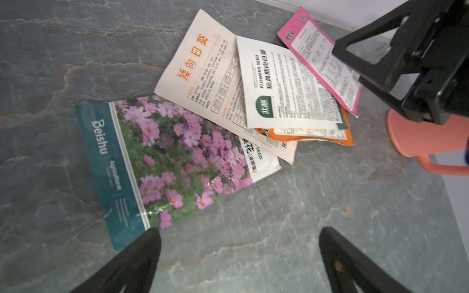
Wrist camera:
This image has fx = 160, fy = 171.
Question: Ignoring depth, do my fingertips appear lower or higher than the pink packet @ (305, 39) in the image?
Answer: lower

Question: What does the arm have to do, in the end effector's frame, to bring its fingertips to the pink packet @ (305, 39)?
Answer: right: 10.9 centimetres, up: 10.9 centimetres and forward: 24.2 centimetres

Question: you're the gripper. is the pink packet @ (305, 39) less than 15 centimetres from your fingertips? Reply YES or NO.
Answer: NO

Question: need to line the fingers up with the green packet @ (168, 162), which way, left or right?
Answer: left

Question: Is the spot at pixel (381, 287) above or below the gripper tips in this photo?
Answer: below

